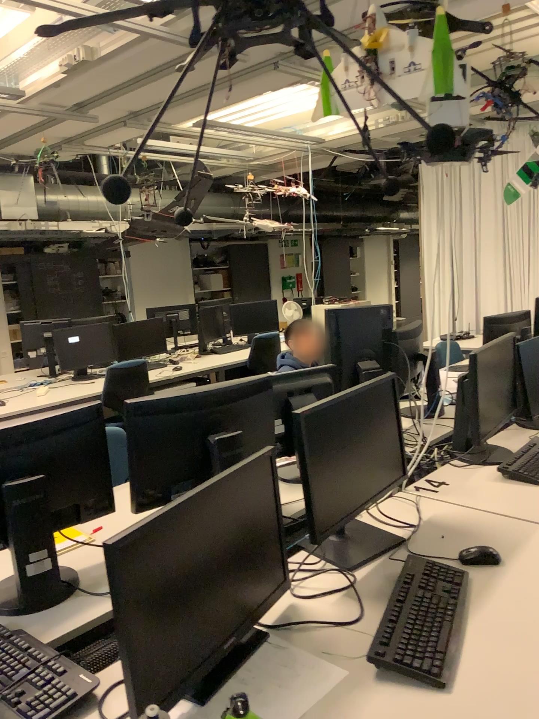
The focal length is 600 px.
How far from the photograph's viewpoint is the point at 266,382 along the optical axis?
223 centimetres

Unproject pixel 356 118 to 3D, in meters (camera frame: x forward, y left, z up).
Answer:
(1.65, -0.24, 0.65)

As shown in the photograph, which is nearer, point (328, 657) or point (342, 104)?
point (328, 657)

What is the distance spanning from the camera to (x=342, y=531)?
1855 mm

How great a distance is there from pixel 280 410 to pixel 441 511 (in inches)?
28.4

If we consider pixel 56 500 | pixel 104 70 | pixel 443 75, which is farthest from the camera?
pixel 104 70

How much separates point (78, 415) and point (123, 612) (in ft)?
2.60

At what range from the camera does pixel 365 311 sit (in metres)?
2.83

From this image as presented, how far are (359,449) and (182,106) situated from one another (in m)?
3.58

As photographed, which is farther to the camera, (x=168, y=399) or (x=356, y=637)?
(x=168, y=399)

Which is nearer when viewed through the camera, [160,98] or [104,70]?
[104,70]

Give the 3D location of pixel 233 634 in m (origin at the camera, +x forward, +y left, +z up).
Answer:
(1.34, 0.08, -0.63)

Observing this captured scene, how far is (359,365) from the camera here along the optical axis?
2758mm

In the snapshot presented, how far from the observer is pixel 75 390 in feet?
15.1

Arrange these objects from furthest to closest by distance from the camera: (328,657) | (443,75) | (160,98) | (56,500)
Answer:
(160,98) → (56,500) → (443,75) → (328,657)

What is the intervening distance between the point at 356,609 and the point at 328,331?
4.80 ft

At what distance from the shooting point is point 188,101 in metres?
4.39

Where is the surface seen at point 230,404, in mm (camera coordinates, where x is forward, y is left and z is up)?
(1977, 126, -175)

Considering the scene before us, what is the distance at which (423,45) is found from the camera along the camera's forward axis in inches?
58.7

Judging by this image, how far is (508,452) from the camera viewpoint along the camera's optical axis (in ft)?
8.03

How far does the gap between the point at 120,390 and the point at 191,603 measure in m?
3.47

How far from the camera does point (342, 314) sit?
276 centimetres

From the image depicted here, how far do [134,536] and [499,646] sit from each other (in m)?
0.83
